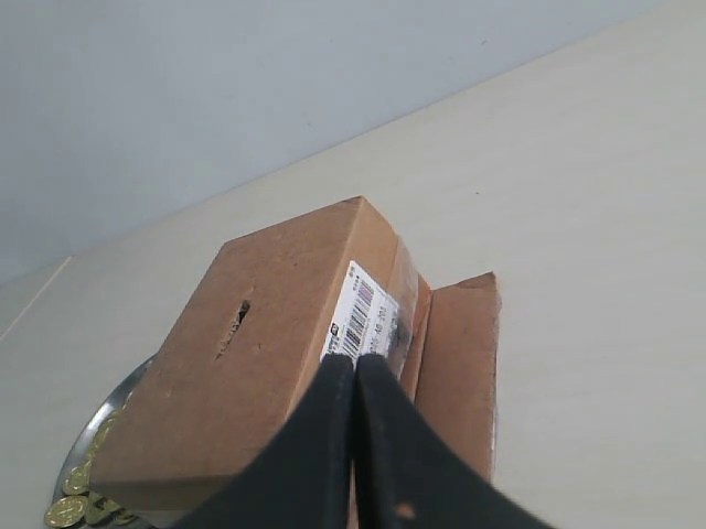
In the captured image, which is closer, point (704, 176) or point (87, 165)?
point (704, 176)

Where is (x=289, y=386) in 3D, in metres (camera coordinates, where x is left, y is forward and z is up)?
(0.029, 0.256, -0.067)

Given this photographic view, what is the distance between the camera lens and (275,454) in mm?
77

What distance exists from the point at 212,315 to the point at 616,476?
0.24m

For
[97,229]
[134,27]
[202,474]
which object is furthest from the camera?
[97,229]

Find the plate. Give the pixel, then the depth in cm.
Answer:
[94,423], 50.9 cm

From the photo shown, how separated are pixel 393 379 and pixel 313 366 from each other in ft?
0.56

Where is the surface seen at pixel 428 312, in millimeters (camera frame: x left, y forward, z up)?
(-55, 386, -49)

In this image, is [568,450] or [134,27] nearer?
[568,450]

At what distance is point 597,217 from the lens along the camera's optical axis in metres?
0.38

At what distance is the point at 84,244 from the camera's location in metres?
0.98

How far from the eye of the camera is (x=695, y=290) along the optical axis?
299 millimetres

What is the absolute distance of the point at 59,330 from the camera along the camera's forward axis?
0.79 meters

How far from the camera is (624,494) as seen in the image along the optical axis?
244 mm

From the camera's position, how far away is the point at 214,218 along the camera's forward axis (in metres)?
0.78

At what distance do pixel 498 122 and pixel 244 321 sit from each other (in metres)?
0.35

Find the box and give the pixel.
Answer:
[266,365]

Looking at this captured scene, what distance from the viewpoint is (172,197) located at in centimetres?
86.5

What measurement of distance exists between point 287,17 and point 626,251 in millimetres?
456
